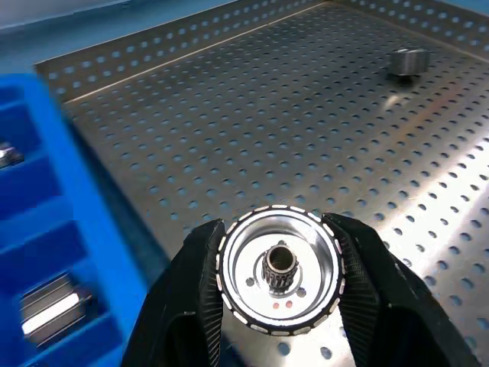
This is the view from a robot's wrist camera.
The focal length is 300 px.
How far into the scene is the metal roller at (278, 278), counting from the camera (cm)? Digits only.
8.2

Width of the metal roller at (278, 278) please. Give it in cm. Digits only.
3.5

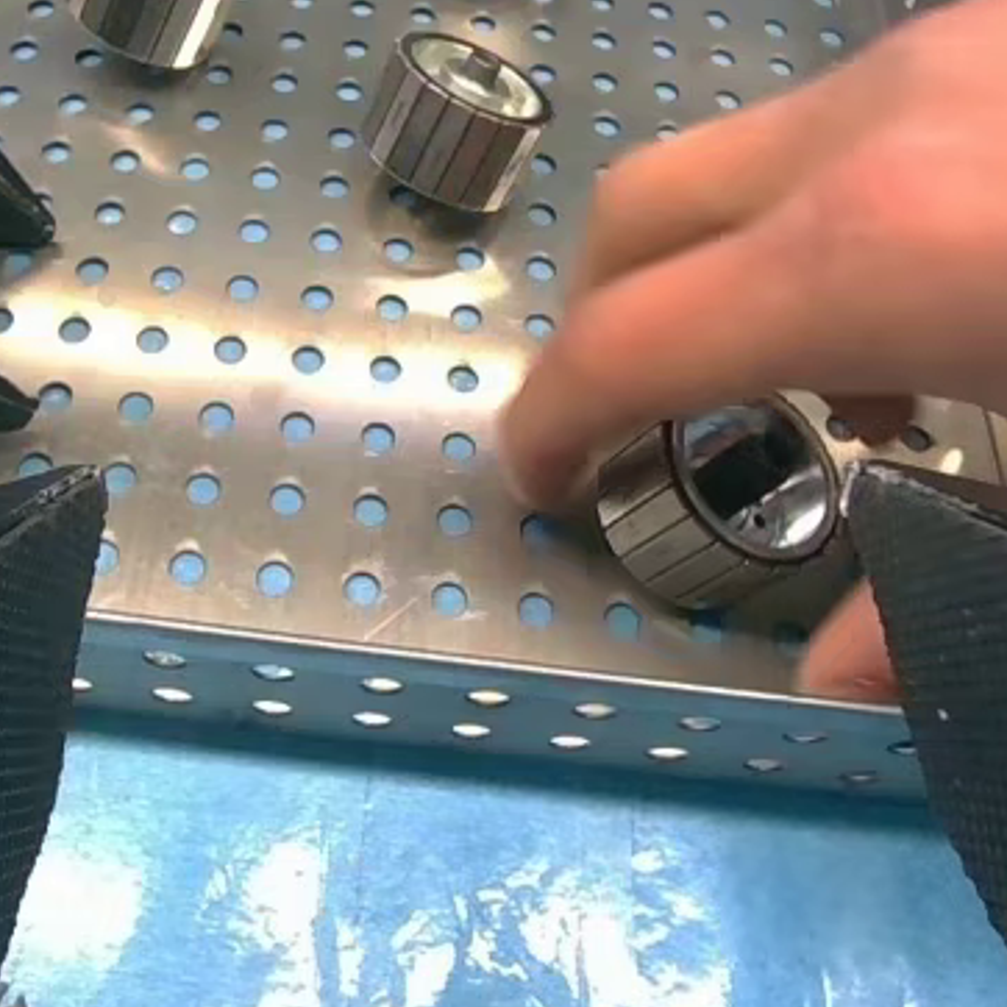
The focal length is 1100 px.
How far into the scene is the metal rollers at (452, 112), counting from the camera (cm)? Digits only.
21.6

Width of the metal rollers at (452, 112) please. Give it in cm. Digits only.
3.4

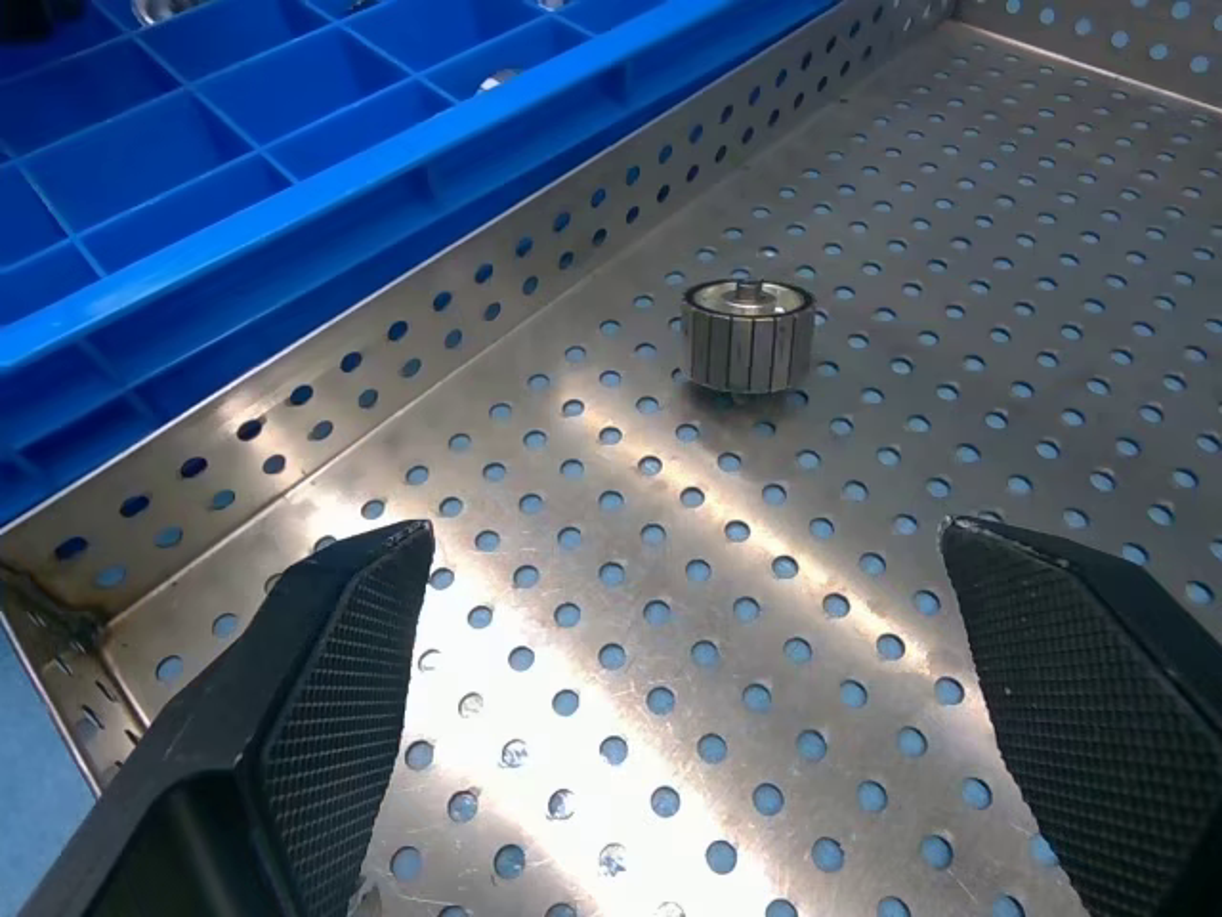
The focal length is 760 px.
How far into the scene is the roller at (749, 335), counting from the camera (cm)? Digits only.
20.5

Width of the roller at (749, 335) please. Give it in cm. Digits only.
3.6

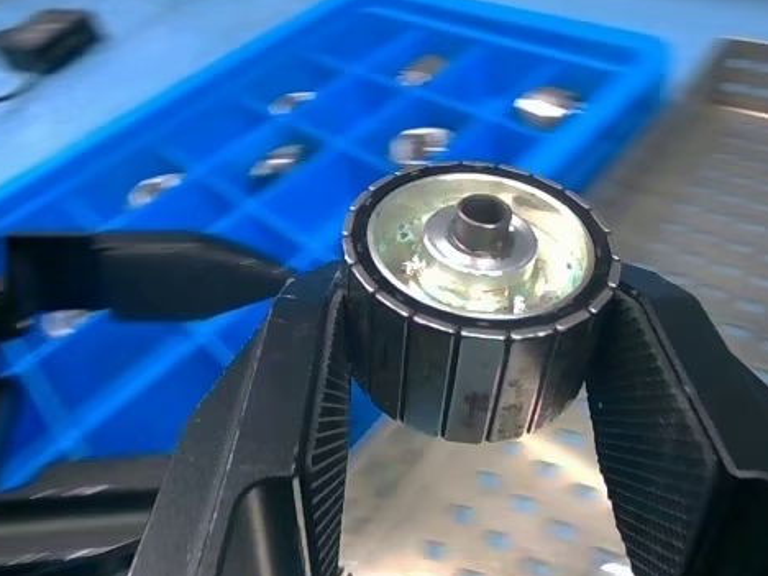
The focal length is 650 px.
How far into the scene is the blue tray at (363, 23), counting from the camera (cm)? Digits only.
46.5

